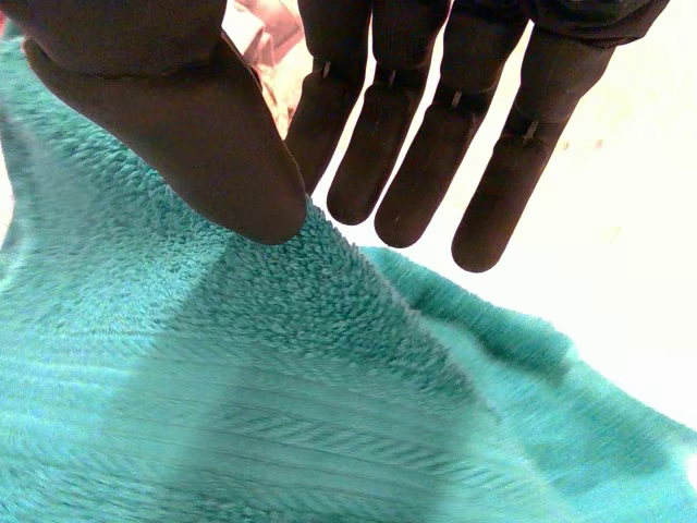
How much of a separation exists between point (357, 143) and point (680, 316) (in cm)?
63.0

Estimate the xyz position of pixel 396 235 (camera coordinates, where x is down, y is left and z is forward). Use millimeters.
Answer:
(-7, -17, 138)

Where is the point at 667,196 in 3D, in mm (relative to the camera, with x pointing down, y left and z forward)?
(-80, -419, 552)

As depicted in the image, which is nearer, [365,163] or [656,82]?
[365,163]

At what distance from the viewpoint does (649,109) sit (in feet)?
1.782

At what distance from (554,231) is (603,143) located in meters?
0.135

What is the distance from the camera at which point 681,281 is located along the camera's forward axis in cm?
56.2

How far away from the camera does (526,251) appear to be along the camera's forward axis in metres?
0.614

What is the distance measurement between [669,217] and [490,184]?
1.847ft

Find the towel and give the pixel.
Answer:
(272, 414)

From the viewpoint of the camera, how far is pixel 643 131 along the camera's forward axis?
0.551 meters

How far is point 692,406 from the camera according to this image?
351 millimetres

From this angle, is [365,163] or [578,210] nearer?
[365,163]

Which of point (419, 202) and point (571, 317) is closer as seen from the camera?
point (419, 202)

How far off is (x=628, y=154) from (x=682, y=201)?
87 mm

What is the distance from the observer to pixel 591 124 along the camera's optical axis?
580mm

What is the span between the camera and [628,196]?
0.574 meters

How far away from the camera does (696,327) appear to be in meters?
0.560
